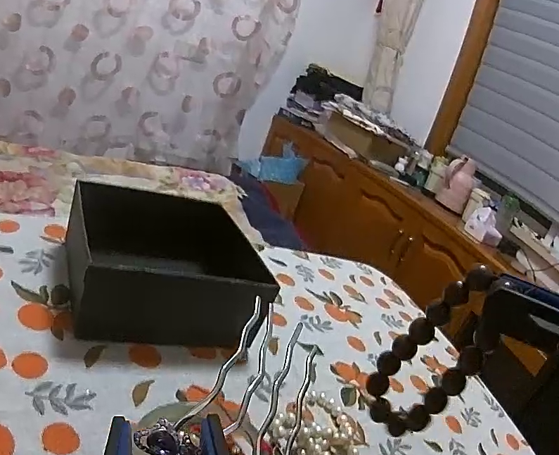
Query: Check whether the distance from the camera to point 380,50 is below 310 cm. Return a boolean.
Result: true
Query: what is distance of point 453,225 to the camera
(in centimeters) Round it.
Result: 155 cm
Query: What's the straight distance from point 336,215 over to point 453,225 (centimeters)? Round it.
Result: 57 cm
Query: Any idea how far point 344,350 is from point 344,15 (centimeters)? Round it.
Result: 240 cm
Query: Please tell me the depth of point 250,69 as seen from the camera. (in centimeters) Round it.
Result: 219 cm
